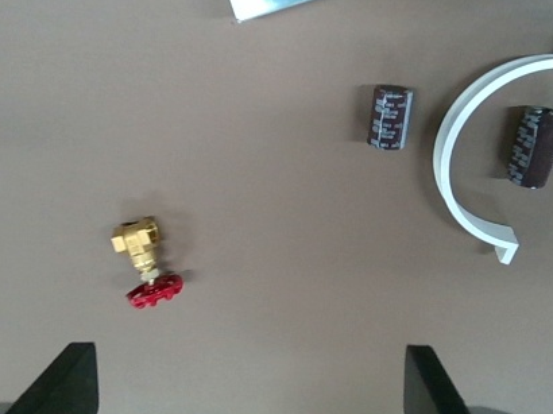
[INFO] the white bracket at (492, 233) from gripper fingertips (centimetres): 33.9
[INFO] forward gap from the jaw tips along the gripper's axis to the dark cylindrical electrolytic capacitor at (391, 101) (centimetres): 24.0
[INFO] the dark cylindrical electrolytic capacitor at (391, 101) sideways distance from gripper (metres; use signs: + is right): +0.092
